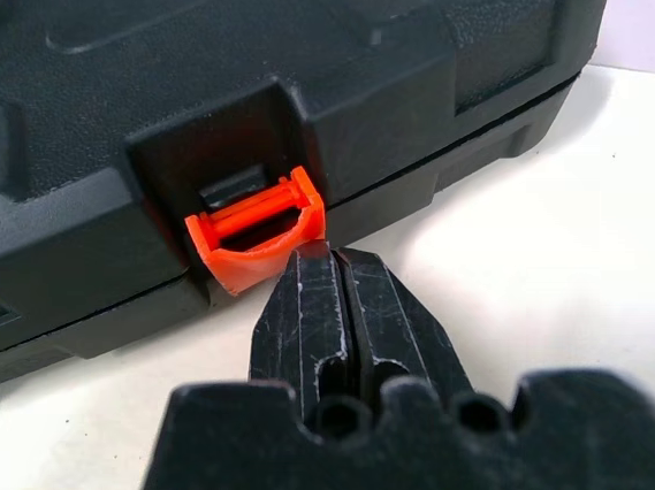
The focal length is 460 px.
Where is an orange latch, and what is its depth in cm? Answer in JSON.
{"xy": [237, 268], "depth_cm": 10.0}
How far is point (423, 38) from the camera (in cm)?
8.9
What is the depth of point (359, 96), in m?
0.086
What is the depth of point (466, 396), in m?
0.063
